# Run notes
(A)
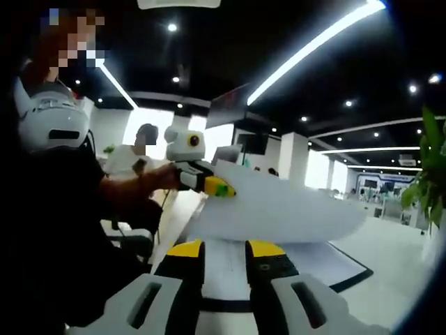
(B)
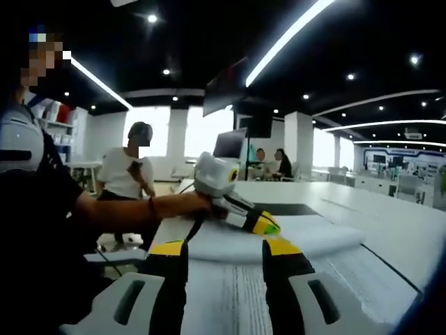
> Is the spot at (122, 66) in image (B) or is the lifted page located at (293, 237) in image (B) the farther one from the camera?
the spot at (122, 66) in image (B)
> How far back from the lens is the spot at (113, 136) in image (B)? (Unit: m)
3.95 metres
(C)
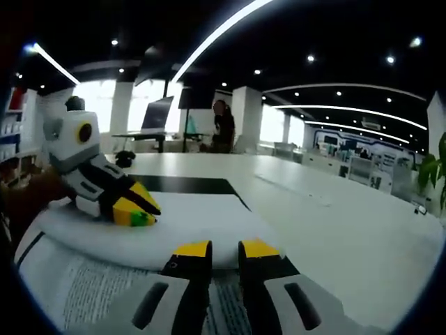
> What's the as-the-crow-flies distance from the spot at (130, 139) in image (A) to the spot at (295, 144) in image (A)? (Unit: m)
5.40 metres
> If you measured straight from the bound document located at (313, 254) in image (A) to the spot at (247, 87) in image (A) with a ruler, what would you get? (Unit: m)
1.23 metres
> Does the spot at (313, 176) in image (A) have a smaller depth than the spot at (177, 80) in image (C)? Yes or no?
no
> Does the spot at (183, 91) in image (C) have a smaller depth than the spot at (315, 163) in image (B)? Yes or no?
yes
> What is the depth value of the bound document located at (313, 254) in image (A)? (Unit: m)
0.21 metres
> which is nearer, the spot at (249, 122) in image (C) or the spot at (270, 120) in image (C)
the spot at (249, 122) in image (C)
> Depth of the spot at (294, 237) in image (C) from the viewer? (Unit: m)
0.17 metres
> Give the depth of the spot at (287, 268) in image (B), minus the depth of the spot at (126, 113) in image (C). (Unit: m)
-3.34 metres
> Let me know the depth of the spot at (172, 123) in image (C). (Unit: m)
4.00 metres
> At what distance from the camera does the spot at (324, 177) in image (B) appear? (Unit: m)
2.95 metres
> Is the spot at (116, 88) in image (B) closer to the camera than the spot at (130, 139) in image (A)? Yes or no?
yes
